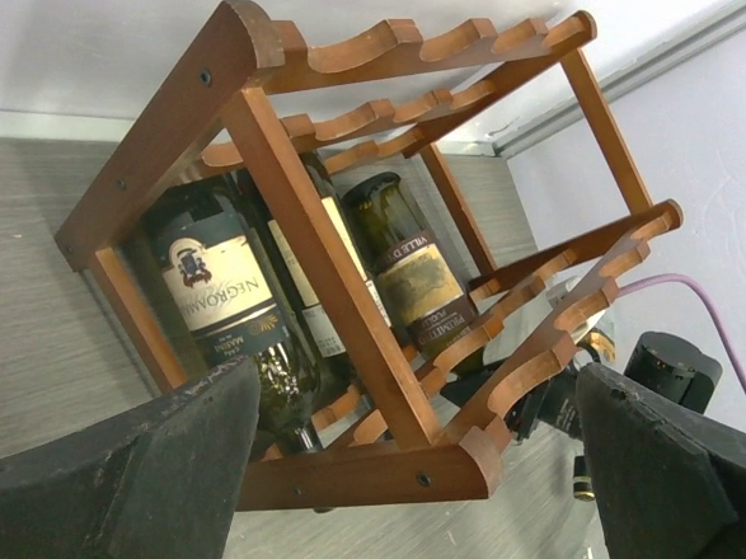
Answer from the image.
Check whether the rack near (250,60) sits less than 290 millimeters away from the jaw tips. yes
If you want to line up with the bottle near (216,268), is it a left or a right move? Left.
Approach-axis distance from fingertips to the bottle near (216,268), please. Roughly 17.6 centimeters.
